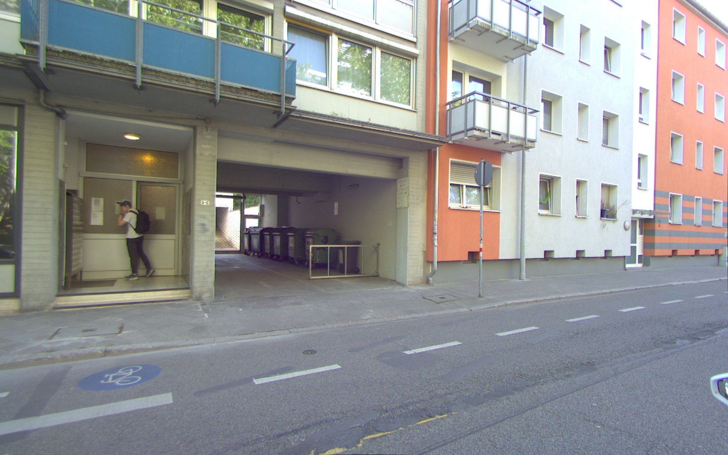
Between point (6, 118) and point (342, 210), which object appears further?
point (342, 210)

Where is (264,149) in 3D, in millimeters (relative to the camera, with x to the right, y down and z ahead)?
(-2362, -1788, 8650)

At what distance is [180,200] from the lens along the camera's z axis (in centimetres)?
941

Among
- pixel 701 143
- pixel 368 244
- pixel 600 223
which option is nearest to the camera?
pixel 368 244

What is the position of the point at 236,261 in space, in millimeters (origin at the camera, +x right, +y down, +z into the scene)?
(-4999, 1172, 14349)

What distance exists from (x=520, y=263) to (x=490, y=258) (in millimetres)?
1010

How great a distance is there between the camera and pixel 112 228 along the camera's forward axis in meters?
8.81

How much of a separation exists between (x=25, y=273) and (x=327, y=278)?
632 cm

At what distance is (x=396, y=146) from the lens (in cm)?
987

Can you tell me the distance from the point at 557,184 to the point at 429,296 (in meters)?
7.69

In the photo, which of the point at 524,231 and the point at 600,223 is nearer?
the point at 524,231

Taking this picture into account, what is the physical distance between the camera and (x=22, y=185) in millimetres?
6099

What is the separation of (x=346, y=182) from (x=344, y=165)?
371 centimetres

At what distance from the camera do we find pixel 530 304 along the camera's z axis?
8288mm

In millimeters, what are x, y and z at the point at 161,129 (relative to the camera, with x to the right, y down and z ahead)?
(-4224, -1998, 7668)

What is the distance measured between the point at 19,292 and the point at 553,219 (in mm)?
14134

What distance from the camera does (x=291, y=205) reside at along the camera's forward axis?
18504 millimetres

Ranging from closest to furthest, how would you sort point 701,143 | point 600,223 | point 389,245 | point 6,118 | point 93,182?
point 6,118 → point 93,182 → point 389,245 → point 600,223 → point 701,143

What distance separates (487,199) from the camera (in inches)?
469

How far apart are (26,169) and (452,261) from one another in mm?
9601

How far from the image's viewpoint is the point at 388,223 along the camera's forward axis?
1110 centimetres

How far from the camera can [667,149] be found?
60.1 feet
